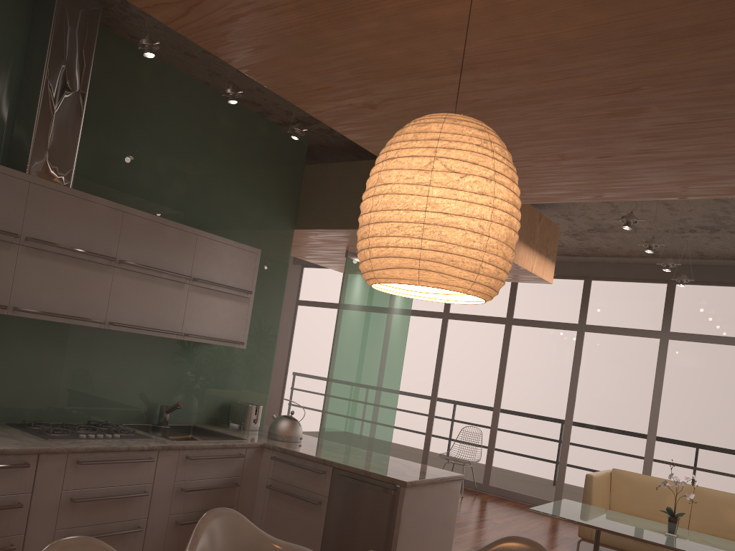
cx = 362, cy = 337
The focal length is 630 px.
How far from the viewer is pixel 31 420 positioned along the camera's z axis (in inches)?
152

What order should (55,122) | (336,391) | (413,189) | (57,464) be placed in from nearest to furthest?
(413,189) → (57,464) → (55,122) → (336,391)

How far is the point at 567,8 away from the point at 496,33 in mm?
281

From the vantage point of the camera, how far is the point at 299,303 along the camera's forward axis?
11.3m

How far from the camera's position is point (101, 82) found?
13.1 feet

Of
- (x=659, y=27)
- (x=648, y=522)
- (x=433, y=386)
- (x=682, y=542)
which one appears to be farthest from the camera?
(x=433, y=386)

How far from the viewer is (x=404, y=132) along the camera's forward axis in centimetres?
155

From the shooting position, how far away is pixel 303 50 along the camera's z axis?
260cm

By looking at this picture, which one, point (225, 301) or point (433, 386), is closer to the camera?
point (225, 301)

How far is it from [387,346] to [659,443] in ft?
11.8

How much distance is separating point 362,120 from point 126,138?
1.81 m

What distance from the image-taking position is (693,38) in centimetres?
211

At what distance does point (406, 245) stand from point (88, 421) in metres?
3.26

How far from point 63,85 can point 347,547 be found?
3156mm

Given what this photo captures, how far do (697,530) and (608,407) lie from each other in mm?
2109

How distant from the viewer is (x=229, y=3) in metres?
2.33

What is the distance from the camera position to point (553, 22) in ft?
7.02

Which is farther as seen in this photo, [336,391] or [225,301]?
[336,391]

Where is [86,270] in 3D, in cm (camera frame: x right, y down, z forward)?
(-158, -38, 363)

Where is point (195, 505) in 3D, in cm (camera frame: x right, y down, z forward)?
(-107, 107, 403)

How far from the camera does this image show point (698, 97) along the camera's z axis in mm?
2496

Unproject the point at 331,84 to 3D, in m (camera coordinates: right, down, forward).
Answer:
(-0.14, -1.15, 2.89)
